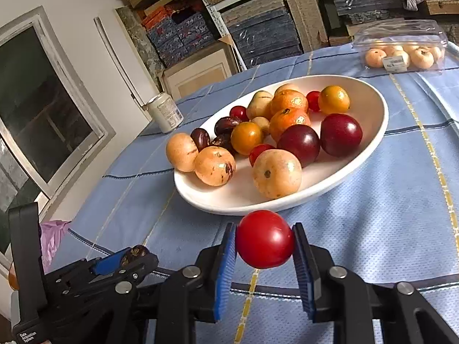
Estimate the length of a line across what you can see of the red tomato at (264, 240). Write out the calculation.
Actual size ≈ 3.0 cm
Edges: (264, 210), (264, 268)
Size in the image = 268 - 210 = 58 px
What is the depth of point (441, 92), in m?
0.223
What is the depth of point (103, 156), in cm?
114.6
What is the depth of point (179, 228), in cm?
23.9
